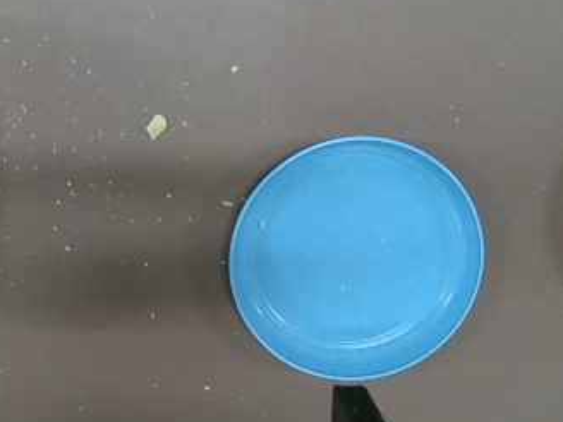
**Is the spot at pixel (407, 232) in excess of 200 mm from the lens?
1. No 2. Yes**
2

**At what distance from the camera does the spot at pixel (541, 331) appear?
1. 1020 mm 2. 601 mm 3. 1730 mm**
2

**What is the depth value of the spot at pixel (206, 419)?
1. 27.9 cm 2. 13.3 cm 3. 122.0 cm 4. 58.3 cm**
4

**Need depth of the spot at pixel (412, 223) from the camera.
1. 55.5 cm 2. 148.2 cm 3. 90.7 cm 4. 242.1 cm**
1

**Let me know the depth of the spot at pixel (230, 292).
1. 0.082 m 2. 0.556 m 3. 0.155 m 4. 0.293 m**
2

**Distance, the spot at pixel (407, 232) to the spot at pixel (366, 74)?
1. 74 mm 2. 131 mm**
2

